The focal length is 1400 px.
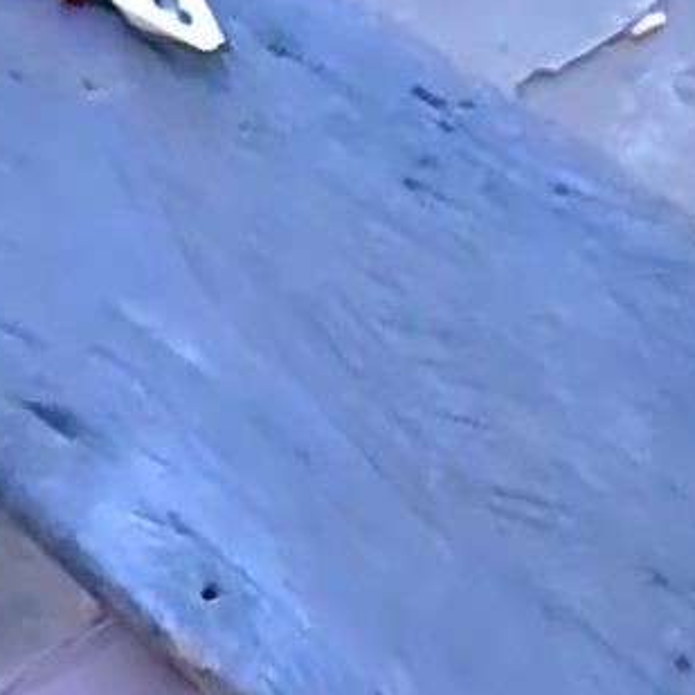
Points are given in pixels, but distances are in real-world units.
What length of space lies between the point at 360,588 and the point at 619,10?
0.765 meters

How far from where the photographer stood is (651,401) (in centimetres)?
48.2

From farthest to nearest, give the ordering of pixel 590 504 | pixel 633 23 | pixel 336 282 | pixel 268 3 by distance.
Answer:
1. pixel 633 23
2. pixel 268 3
3. pixel 336 282
4. pixel 590 504

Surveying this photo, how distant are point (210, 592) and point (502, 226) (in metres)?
0.178

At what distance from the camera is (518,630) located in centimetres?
44.1

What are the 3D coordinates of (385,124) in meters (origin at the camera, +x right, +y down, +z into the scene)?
(0.015, -0.087, 0.552)

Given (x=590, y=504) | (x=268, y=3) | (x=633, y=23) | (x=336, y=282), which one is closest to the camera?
(x=590, y=504)

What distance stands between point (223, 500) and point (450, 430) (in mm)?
82

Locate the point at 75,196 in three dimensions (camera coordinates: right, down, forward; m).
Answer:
(-0.104, -0.058, 0.533)

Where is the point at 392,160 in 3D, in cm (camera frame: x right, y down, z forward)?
(1.7, -7.2, 54.3)

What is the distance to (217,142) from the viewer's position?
0.548 m

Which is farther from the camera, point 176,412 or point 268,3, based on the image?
point 268,3

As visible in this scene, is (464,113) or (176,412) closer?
(176,412)

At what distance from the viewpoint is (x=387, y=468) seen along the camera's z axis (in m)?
0.475

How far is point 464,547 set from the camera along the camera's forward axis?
0.458 m

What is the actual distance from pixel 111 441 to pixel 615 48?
0.719 metres

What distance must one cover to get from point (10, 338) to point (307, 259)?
112mm

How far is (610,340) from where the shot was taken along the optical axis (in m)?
0.495

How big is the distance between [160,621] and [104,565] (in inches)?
1.09

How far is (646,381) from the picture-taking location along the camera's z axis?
486 millimetres

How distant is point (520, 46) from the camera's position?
3.575 feet

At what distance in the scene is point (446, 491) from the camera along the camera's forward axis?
1.544ft
